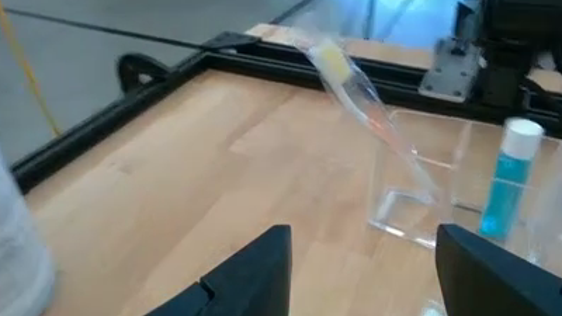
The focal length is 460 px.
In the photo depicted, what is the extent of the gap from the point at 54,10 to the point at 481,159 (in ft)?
12.312

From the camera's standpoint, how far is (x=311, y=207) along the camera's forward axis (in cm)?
38.1

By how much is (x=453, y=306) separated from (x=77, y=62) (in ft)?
9.636

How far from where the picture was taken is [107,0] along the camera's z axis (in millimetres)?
3679

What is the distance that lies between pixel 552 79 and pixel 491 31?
0.203 metres

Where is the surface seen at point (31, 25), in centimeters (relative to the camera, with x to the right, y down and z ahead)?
(-169.1, -90.1, 324.0)

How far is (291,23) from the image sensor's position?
3168 millimetres

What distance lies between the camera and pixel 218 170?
1.401 feet

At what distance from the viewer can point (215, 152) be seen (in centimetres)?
45.4

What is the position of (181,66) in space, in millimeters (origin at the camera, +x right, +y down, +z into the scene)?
(-121, -113, 574)

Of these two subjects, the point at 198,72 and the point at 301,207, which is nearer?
the point at 301,207

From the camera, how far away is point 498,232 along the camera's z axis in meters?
0.333

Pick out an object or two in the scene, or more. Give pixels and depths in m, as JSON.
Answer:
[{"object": "cup", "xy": [500, 207], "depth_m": 0.322}, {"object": "pale brush", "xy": [350, 86], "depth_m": 0.280}, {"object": "teal tube", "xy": [506, 177], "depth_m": 0.307}]

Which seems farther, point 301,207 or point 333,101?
point 333,101

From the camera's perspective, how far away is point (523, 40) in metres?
0.419

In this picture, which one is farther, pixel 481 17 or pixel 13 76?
pixel 13 76

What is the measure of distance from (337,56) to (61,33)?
3.280 meters

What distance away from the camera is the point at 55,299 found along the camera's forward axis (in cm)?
31.6
